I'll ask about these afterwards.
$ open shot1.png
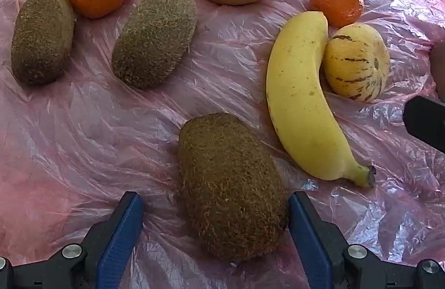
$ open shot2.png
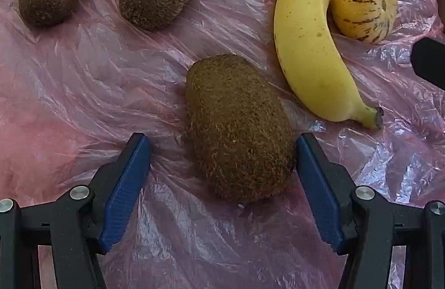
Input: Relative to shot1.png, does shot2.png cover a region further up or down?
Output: down
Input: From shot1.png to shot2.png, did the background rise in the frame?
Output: yes
